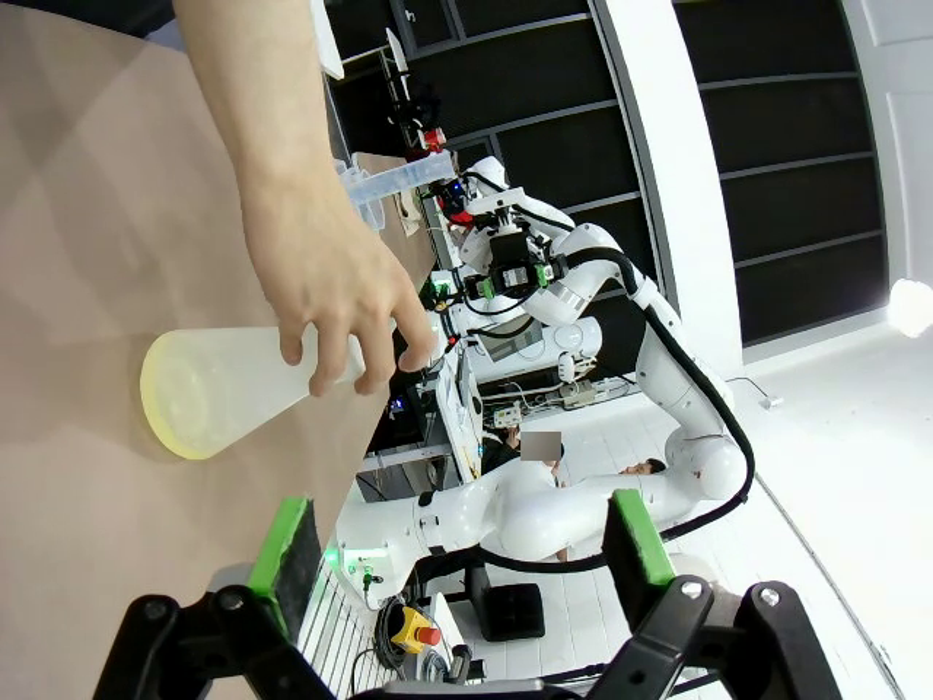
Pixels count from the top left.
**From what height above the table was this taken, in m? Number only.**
0.279

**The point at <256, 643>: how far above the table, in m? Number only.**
0.218

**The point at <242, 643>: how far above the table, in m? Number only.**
0.215

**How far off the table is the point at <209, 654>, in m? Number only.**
0.203

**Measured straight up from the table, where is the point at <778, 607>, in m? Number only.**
0.317

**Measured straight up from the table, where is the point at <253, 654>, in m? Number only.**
0.219

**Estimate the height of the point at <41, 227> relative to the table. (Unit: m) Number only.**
0.000

